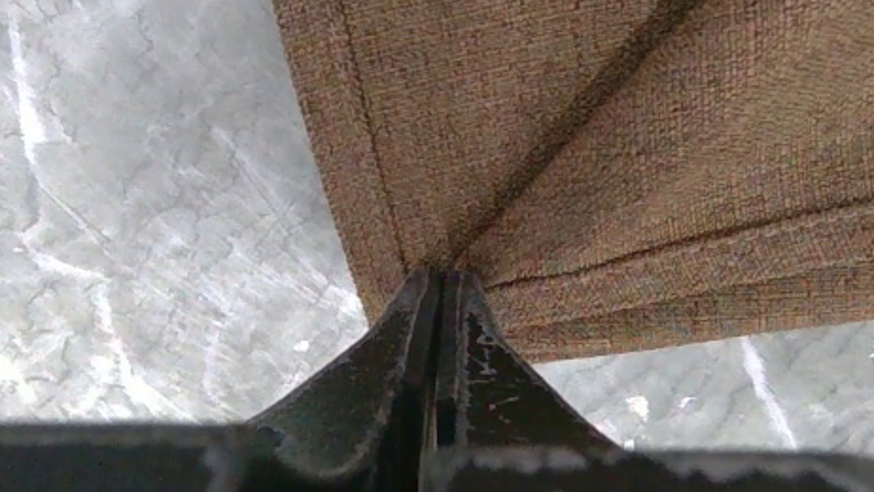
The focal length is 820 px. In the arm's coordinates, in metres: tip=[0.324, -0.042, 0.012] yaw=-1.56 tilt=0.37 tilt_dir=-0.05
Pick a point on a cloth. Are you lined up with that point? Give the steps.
Cloth: pixel (780, 16)
Spot straight below the gripper: (447, 284)
Gap right in the image ≈ 0.048 m
Gap up in the image ≈ 0.053 m
Image right, in the arm's axes = (cos(yaw), sin(yaw)) = (cos(-1.56), sin(-1.56)) = (0.011, -1.000)
Image up, in the arm's axes = (-sin(yaw), cos(yaw)) = (1.000, 0.011)
Move = gap right × image right + gap up × image up = 0.048 × (0.011, -1.000) + 0.053 × (1.000, 0.011) = (0.054, -0.047) m
Goal = tip + move = (0.324, -0.042) + (0.054, -0.047) = (0.378, -0.089) m
Length of the move = √(0.054² + (-0.047)²) = 0.072 m
Lined up (within 0.02 m)? 0.072 ≥ 0.02, so no
